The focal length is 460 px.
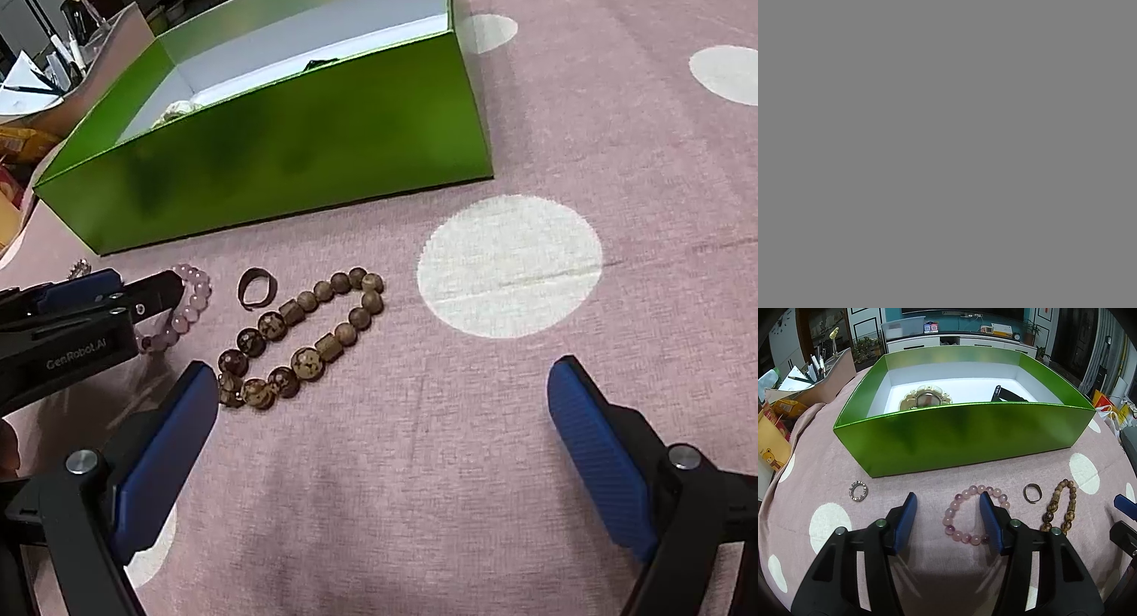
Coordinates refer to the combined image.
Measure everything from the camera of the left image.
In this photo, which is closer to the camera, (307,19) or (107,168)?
(107,168)

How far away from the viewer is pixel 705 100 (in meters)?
0.174

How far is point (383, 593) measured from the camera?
0.405 feet

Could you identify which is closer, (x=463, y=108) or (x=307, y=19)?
(x=463, y=108)

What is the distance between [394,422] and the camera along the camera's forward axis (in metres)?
0.155

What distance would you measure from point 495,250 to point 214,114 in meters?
0.131

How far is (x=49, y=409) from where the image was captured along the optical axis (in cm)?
22.1

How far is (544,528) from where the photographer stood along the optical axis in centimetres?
11.9

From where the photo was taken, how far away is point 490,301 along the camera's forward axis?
16.6cm

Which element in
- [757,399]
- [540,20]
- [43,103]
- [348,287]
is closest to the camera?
[757,399]

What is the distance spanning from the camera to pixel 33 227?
38.5 cm

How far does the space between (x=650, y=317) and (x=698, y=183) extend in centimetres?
7.0

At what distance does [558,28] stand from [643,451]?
280 millimetres

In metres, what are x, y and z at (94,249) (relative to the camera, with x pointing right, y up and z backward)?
(-0.199, 0.034, -0.280)

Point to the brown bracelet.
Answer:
(310, 337)

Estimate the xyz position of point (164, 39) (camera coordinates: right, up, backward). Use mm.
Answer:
(-199, 236, -335)

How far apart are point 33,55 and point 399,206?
3304 millimetres

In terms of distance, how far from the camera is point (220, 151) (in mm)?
196
